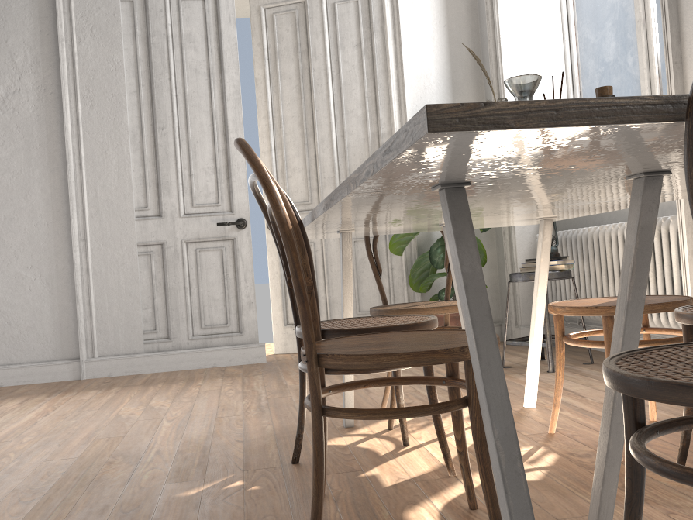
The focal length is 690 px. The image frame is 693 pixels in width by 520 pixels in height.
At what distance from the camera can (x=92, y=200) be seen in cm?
468

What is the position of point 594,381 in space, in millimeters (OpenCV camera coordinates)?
(1171, 574, 3254)

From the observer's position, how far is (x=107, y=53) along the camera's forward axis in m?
4.72

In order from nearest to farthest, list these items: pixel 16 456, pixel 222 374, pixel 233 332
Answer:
pixel 16 456, pixel 222 374, pixel 233 332

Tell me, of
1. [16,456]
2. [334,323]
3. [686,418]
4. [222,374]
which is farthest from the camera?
[222,374]

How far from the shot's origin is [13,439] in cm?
288

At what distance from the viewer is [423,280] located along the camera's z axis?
16.0 feet

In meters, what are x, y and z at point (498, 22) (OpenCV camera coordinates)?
(1.05, -1.64, 4.77)

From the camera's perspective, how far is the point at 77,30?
4689 millimetres

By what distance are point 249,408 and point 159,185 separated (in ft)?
7.09

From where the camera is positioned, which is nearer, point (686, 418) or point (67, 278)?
point (686, 418)

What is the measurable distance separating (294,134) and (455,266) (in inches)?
166

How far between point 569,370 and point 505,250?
1.40 meters

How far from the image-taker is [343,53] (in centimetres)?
513

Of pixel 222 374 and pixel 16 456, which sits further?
pixel 222 374

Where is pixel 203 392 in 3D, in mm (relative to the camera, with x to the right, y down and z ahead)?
(-780, 722, 3737)

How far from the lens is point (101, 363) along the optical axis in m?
4.64

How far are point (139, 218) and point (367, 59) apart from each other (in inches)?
79.6

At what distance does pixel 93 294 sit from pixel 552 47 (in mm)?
3602

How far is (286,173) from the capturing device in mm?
5240

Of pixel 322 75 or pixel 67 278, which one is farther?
pixel 322 75

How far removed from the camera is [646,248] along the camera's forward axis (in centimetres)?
129

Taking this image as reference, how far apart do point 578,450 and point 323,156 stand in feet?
11.2
